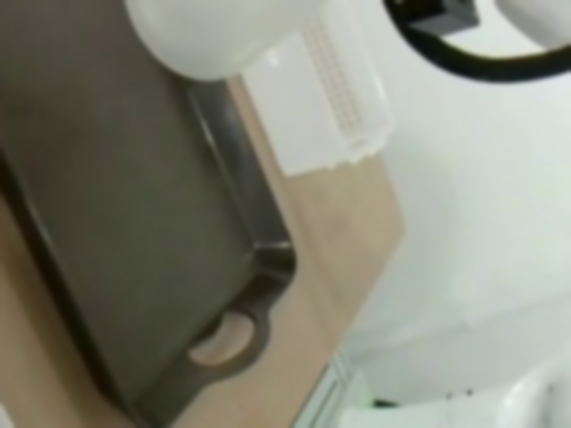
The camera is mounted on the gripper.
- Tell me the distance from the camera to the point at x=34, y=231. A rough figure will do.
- 0.40 m
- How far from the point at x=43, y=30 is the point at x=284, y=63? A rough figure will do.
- 0.29 m
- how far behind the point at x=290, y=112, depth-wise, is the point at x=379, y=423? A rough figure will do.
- 0.28 m
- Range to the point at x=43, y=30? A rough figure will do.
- 0.48 m
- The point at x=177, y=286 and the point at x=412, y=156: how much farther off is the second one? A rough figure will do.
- 1.27 m
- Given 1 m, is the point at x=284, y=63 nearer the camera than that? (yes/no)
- Yes
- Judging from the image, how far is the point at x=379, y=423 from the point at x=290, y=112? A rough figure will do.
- 0.49 m
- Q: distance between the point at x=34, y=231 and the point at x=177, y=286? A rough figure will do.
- 0.15 m
